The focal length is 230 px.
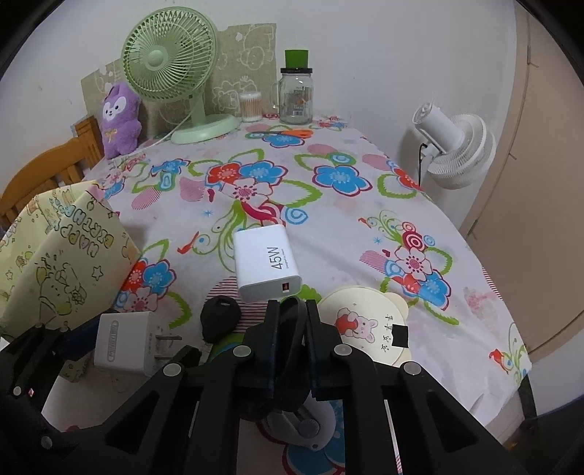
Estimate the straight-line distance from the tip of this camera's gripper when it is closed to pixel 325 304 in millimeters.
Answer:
39

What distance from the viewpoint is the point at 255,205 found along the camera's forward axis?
0.823ft

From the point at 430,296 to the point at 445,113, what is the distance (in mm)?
830

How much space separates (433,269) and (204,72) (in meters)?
0.470

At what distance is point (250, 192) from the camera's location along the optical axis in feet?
0.883

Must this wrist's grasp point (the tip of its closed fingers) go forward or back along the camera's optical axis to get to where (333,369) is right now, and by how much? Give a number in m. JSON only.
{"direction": "back", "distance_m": 0.058}

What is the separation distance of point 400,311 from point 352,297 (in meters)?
0.041

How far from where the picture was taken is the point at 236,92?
0.489 meters

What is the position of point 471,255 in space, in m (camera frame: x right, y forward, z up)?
(0.210, 0.198, -0.007)

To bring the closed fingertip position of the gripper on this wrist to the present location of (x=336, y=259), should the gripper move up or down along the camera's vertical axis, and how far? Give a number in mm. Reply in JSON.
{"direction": "up", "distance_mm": 28}

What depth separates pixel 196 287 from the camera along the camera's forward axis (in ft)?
0.587

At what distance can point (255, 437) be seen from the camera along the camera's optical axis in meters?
0.102

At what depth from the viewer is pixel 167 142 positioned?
44.3cm

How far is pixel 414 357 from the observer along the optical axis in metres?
0.132

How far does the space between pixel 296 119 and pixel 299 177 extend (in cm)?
25.5

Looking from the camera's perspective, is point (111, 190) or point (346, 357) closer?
point (346, 357)

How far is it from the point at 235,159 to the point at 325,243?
8.92 inches

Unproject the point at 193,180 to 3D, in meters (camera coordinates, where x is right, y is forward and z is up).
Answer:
(-0.139, 0.295, 0.101)

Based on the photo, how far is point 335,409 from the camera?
0.374ft

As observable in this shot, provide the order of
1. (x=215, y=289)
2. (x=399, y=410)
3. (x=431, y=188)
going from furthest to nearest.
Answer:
1. (x=431, y=188)
2. (x=215, y=289)
3. (x=399, y=410)

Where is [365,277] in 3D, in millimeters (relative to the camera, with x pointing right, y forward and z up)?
(63, 181, -23)

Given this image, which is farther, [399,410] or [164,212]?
[164,212]

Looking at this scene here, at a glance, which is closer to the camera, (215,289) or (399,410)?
(399,410)

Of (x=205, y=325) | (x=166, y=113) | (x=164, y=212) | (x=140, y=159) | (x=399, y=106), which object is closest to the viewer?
(x=205, y=325)

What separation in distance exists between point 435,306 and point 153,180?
40.8cm

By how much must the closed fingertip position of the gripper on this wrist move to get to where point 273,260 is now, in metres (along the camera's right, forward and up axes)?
(-0.013, 0.035, 0.029)

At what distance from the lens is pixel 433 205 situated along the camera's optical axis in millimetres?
258
